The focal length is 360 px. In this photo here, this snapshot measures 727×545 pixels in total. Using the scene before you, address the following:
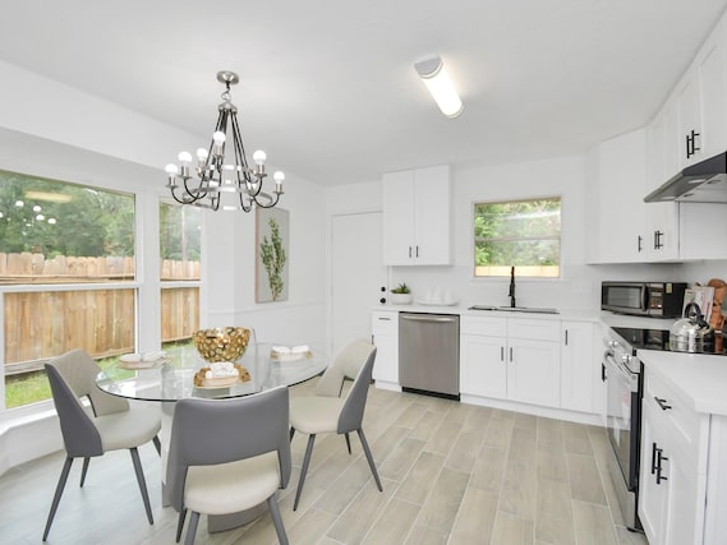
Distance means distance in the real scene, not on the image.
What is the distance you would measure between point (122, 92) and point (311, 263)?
9.22 ft

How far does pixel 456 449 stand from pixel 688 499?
1614 millimetres

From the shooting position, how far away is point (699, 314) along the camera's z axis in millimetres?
1972

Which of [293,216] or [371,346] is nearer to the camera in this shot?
[371,346]

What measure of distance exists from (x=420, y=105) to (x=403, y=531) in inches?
103

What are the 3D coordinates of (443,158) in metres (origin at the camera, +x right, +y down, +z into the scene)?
(0.83, -1.19, 3.81)

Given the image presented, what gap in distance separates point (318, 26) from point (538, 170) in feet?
9.87

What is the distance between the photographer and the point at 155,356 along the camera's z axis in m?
2.11

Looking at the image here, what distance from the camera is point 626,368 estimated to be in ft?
6.47

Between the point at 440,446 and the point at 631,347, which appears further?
the point at 440,446

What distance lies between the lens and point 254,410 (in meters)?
1.38

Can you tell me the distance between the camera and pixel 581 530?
1.90 metres

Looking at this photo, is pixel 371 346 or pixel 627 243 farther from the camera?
pixel 627 243

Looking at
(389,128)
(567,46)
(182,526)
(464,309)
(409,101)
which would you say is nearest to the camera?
(182,526)

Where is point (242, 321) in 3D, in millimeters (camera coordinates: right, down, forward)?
(-1224, 486, 3546)

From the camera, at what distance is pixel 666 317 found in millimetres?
2878

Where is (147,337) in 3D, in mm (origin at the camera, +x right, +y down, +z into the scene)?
(-1959, 589, 3157)

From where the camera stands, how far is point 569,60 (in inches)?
80.7

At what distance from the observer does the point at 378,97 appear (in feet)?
7.98

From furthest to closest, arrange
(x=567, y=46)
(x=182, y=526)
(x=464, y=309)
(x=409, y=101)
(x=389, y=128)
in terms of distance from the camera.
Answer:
(x=464, y=309)
(x=389, y=128)
(x=409, y=101)
(x=567, y=46)
(x=182, y=526)

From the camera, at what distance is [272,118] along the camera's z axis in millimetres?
2714

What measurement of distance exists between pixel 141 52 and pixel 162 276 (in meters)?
1.99

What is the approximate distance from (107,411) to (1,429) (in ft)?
2.81
